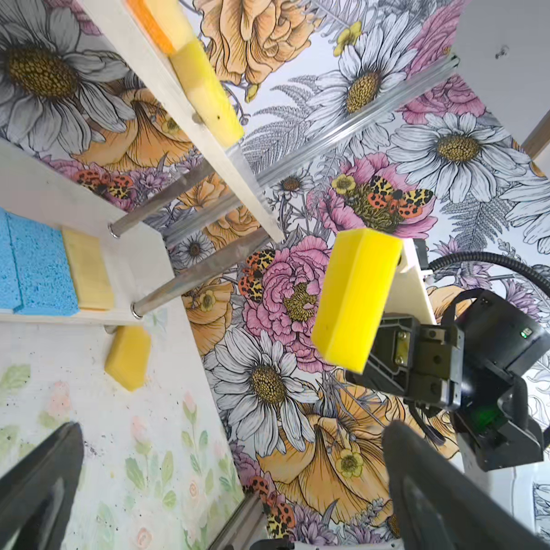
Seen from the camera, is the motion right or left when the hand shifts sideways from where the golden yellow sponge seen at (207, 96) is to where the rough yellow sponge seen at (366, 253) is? Right
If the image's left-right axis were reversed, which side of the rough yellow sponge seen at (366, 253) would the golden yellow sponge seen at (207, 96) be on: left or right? Right
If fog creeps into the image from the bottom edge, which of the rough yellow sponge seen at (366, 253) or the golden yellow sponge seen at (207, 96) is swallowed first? The rough yellow sponge
